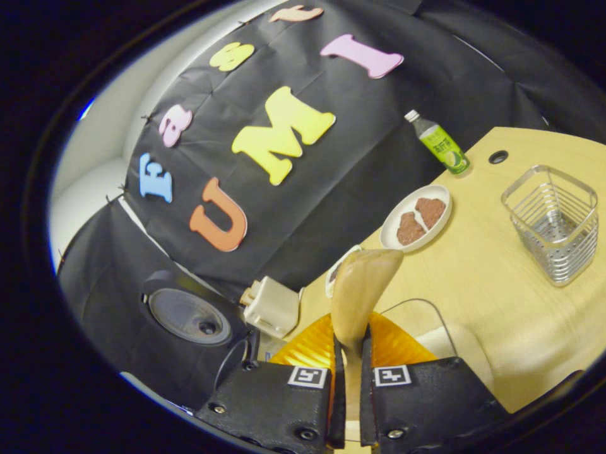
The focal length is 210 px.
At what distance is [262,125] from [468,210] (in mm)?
731

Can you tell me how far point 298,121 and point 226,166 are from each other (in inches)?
13.98

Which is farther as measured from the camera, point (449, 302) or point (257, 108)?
point (257, 108)

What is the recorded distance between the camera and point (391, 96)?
475 millimetres

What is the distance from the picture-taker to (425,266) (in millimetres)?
330

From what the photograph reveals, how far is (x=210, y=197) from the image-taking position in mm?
821

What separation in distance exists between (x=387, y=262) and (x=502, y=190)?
0.388 metres

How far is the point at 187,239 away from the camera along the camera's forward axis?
0.883 metres

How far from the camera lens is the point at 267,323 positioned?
23.83 inches

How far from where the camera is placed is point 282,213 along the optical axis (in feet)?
2.584

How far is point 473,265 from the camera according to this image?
8.95 inches

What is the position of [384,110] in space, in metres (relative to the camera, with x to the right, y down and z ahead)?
(0.236, -0.432, 0.511)

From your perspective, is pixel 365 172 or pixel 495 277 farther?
pixel 365 172

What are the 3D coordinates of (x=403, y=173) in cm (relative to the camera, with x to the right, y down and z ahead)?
(32.9, -20.8, 59.4)

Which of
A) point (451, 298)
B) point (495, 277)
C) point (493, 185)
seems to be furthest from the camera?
point (493, 185)

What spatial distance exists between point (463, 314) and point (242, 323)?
396 mm

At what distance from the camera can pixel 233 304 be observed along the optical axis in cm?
36.3

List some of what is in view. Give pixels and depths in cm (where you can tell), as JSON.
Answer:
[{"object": "wire chopstick holder", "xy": [554, 221]}, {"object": "white box", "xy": [269, 306], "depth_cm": 59.1}, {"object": "wooden spoon", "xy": [362, 284], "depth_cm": 8.8}, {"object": "green bottle", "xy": [440, 144], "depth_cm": 34.0}, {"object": "white plate", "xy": [417, 216], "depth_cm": 44.9}, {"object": "cooker lid", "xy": [189, 316], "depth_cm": 34.8}]
